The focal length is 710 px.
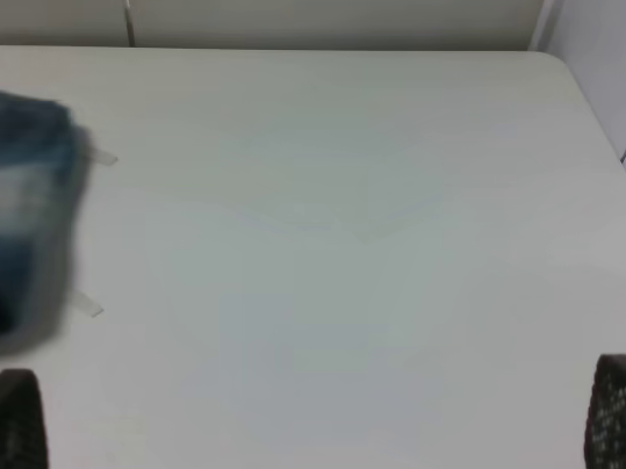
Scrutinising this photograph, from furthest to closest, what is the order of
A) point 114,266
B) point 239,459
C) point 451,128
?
1. point 451,128
2. point 114,266
3. point 239,459

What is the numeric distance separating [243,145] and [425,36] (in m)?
0.25

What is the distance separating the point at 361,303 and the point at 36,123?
279mm

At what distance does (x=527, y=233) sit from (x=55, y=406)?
34.8cm

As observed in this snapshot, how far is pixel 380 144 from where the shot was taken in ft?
1.95

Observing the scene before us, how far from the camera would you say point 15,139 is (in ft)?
1.70

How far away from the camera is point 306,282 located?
19.09 inches

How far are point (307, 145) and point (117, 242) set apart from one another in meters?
0.18

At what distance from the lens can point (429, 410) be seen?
42.3cm

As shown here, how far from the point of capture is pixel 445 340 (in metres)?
0.46

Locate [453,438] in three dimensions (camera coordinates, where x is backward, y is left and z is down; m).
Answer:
(-0.413, -0.081, 0.117)

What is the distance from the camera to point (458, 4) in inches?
27.30

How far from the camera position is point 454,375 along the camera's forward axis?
1.451 ft

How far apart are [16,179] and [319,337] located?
0.24 m

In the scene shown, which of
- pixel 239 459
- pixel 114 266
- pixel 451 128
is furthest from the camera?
pixel 451 128

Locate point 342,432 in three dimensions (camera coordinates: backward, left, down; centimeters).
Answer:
(-41.0, -1.7, 11.4)

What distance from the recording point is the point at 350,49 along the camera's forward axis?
2.344 ft

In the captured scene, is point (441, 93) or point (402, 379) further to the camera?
point (441, 93)

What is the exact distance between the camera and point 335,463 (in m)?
0.40

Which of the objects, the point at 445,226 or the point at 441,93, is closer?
the point at 445,226

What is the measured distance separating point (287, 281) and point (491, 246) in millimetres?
155

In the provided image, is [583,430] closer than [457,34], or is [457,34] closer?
[583,430]

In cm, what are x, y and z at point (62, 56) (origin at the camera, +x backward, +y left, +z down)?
(-64.9, 23.0, -16.4)
